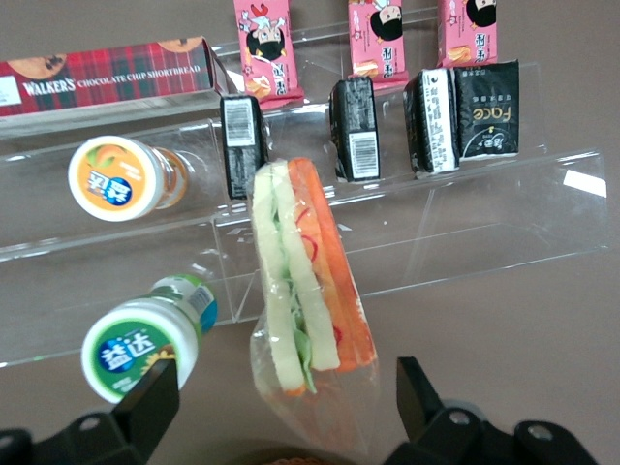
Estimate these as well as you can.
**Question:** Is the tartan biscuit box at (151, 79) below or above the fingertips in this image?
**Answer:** Above

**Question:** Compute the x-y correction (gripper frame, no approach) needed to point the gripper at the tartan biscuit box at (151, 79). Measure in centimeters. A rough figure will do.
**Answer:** 12 centimeters left and 15 centimeters up

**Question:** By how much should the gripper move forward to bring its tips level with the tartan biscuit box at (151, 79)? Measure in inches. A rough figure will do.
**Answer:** Approximately 6 inches

